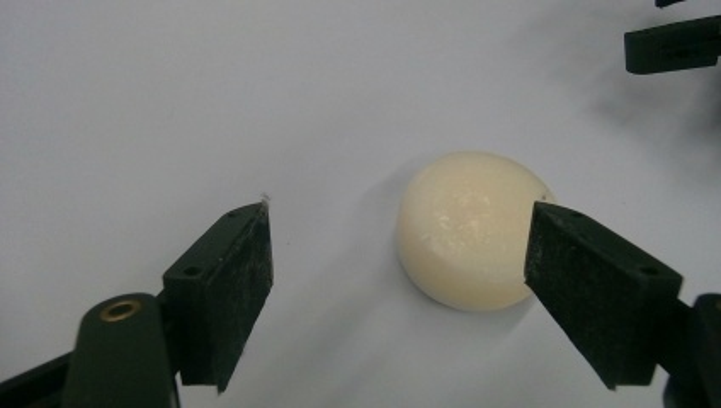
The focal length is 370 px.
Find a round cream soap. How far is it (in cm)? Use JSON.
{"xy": [471, 194], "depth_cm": 14.8}
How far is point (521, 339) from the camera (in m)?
0.153
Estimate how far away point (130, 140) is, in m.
0.203
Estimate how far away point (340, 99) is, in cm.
22.6
